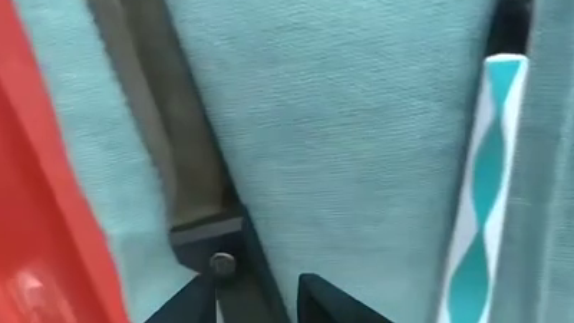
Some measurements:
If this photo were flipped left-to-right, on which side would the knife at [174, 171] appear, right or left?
Right
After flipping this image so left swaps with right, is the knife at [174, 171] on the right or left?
Right
